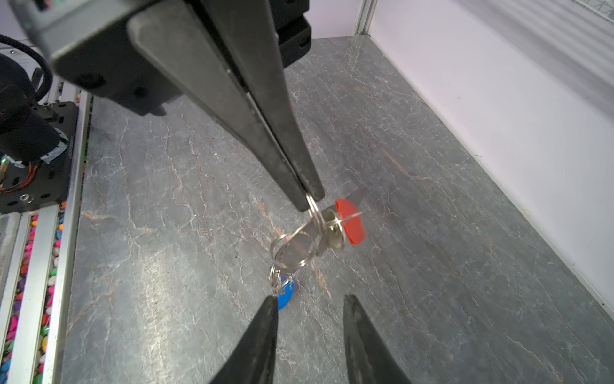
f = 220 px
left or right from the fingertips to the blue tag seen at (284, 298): Left.
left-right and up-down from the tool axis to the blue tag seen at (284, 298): 31 millimetres left / 166 millimetres down.
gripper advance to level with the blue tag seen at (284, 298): 130 millimetres.
